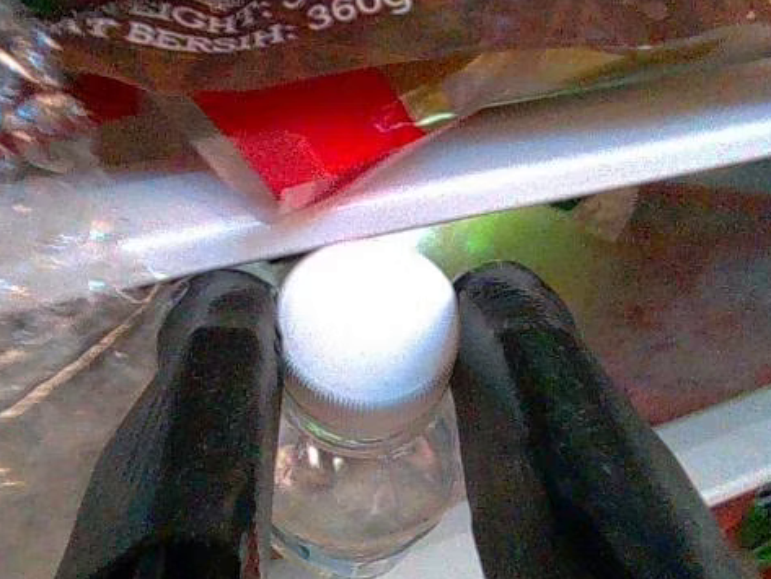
1. Which is further off, the small bottle at (361,512) or the white cap at (367,309)?
a. the small bottle b. the white cap
a.
2. Test: the white cap at (367,309) width greater than 6 cm?
a. Yes b. No
b.
